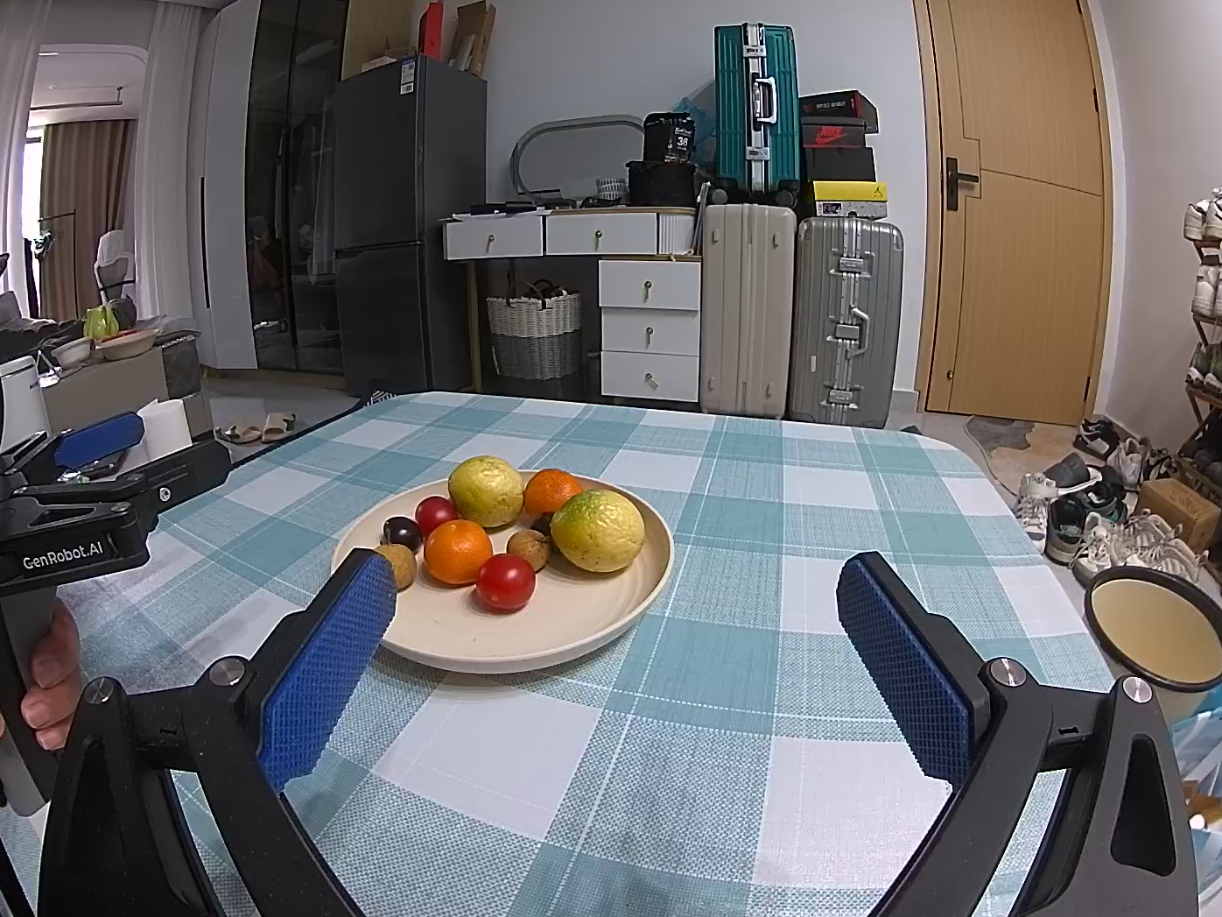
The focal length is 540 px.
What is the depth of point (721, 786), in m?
0.168
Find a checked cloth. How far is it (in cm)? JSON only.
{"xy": [715, 773], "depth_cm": 17.4}
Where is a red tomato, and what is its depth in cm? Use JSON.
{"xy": [506, 579], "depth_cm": 26.5}
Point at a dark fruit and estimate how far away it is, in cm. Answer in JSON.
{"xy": [399, 532], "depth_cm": 30.9}
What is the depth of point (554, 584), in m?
0.298
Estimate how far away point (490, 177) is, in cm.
230.5
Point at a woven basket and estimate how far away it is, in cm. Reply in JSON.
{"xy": [536, 330], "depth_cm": 189.6}
